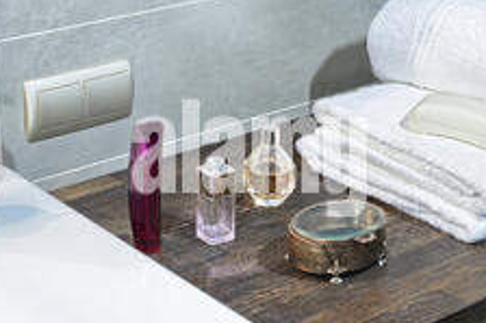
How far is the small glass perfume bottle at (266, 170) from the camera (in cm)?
133.5
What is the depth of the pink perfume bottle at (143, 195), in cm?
121.3
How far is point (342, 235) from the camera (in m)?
1.200
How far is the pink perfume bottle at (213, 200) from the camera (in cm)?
125.1
